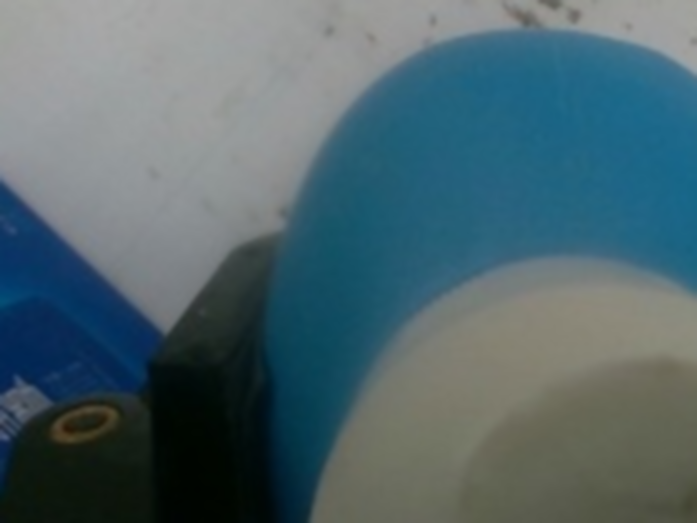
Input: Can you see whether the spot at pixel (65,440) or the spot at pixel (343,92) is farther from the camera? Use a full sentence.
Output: Of the spot at pixel (65,440) and the spot at pixel (343,92), the more distant from the viewpoint is the spot at pixel (343,92).
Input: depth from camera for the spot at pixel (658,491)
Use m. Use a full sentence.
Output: Looking through the camera, the spot at pixel (658,491) is about 0.056 m away.
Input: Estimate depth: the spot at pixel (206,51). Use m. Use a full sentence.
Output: In this image, the depth of the spot at pixel (206,51) is roughly 0.303 m.
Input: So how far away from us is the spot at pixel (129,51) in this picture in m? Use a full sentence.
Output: Measured from the camera, the spot at pixel (129,51) is 0.308 m away.
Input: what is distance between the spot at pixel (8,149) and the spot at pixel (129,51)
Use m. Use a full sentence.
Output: Taking depth into account, the spot at pixel (8,149) and the spot at pixel (129,51) are 0.067 m apart.
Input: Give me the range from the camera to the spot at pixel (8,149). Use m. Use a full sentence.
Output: The camera is separated from the spot at pixel (8,149) by 0.323 m.
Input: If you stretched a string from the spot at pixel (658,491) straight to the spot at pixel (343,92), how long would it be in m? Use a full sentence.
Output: The real-world distance between the spot at pixel (658,491) and the spot at pixel (343,92) is approximately 0.257 m.
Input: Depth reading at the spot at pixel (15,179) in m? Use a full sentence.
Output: Judging by eye, the spot at pixel (15,179) is 0.324 m from the camera.
